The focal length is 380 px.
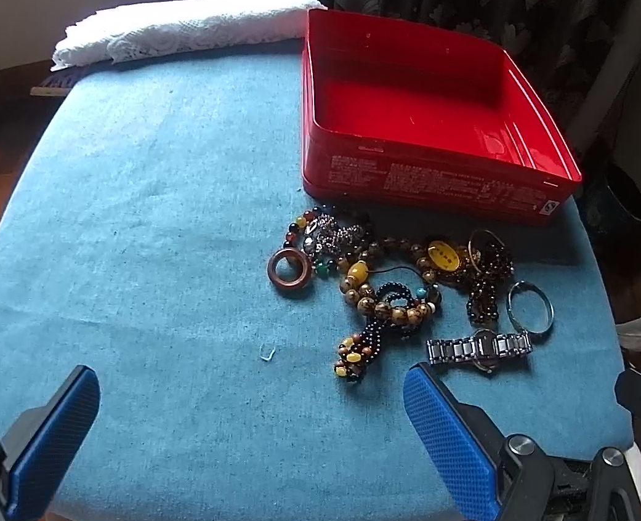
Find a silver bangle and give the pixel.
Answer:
[531,306]

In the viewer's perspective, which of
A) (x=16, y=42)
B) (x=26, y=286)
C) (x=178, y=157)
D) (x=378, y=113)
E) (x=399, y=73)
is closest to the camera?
(x=26, y=286)

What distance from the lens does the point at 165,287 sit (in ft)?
0.791

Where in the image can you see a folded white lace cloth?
(183, 22)

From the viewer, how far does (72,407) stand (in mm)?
79

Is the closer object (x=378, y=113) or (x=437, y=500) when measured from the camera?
(x=437, y=500)

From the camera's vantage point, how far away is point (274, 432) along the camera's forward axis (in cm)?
20.5

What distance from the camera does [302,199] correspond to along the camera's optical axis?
0.970 feet

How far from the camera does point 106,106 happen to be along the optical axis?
0.329 metres

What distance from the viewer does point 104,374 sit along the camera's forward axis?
0.203 meters

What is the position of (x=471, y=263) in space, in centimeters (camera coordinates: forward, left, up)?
(28.1, -12.0, -0.3)

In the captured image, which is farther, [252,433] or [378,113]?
[378,113]

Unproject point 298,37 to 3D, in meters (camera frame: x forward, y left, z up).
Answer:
(0.434, 0.018, 0.291)

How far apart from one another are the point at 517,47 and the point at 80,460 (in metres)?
1.297

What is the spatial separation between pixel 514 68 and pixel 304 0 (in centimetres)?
27.1

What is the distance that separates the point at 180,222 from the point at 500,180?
0.254 meters

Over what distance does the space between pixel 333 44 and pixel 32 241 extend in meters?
0.378

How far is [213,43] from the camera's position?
1.281 feet

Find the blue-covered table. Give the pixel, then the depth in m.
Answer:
(141, 220), 0.264 m

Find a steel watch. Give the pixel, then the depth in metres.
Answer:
(479, 348), 0.242 metres

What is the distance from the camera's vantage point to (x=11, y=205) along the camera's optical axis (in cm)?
25.3

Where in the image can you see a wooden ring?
(290, 273)

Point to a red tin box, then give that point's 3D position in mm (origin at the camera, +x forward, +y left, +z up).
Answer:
[429, 184], at (281, -86, 58)
